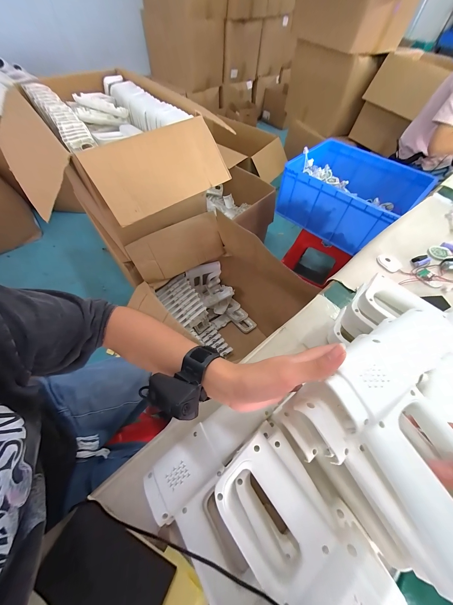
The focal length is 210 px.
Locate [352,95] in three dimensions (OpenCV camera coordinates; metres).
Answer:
(0.860, -1.408, 1.435)

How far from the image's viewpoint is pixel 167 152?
2.084ft

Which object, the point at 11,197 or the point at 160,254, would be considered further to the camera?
the point at 11,197

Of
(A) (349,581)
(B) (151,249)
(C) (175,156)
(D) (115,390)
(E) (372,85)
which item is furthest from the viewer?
(E) (372,85)

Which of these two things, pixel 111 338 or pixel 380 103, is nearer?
pixel 111 338

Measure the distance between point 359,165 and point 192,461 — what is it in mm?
1375

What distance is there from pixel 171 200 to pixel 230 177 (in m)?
0.239

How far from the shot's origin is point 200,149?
0.671 meters

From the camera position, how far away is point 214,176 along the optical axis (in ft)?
2.337

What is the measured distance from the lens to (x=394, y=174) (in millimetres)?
986

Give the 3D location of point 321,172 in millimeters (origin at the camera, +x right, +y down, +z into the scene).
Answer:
(464, -632, 1025)

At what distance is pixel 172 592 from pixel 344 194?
1102 millimetres

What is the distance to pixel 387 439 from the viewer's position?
20.8 cm

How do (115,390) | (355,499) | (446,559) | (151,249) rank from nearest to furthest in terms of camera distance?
(446,559) < (355,499) < (115,390) < (151,249)

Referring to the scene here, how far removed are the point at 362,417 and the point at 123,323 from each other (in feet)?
1.031

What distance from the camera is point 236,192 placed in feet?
4.844

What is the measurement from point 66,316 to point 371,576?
0.415 m

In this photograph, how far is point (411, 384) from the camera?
0.739 ft

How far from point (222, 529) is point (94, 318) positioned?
1.137 feet

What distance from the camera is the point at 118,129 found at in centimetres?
86.0

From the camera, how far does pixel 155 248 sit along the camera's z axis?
896 mm

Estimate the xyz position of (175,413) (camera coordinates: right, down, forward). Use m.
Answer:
(-0.050, 0.109, 0.207)

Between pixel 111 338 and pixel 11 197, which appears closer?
pixel 111 338
